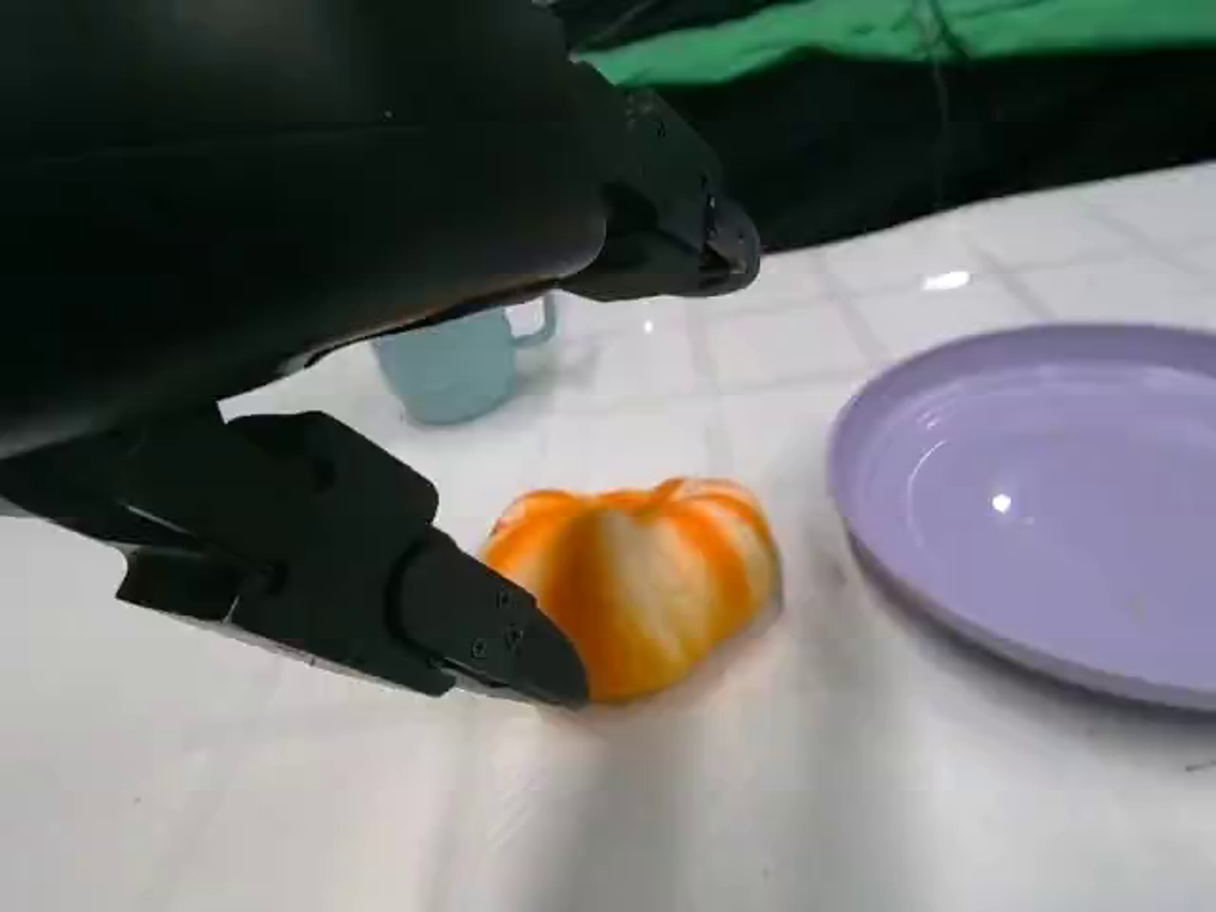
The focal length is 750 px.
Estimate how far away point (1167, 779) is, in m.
0.186
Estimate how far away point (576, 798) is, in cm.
21.1
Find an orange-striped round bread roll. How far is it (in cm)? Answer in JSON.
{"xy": [648, 578], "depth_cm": 22.7}
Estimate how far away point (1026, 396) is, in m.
0.317
